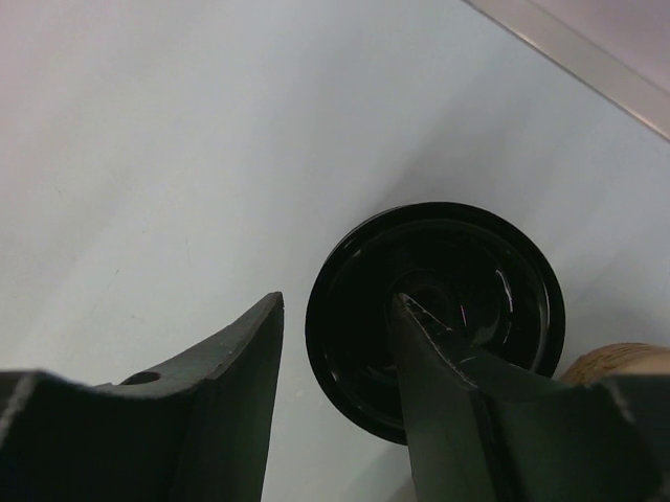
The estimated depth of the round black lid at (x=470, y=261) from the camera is 0.16 m.
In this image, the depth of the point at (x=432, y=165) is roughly 0.23 m.
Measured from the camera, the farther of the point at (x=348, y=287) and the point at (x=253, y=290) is the point at (x=253, y=290).
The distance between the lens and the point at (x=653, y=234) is 0.23 m.
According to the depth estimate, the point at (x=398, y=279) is 0.16 m from the camera.
